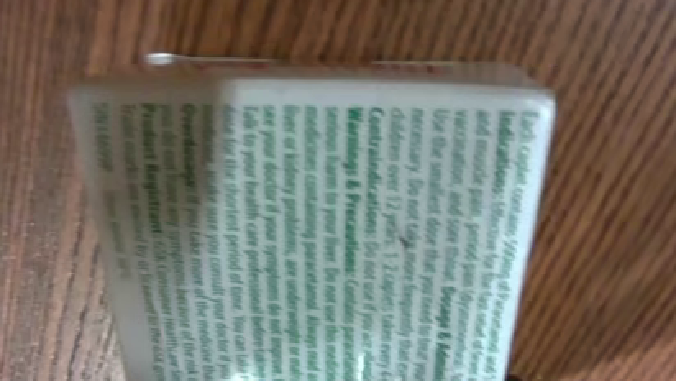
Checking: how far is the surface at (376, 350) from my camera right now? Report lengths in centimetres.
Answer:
6.9 centimetres.
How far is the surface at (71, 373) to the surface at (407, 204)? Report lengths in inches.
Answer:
Estimated: 3.2 inches.
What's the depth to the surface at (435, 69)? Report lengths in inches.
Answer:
The depth is 2.7 inches.
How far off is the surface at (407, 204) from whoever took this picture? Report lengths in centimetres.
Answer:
It's roughly 6.2 centimetres from the lens.
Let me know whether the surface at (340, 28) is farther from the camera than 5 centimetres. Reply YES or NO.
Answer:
YES
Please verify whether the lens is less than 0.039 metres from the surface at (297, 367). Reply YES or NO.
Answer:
NO
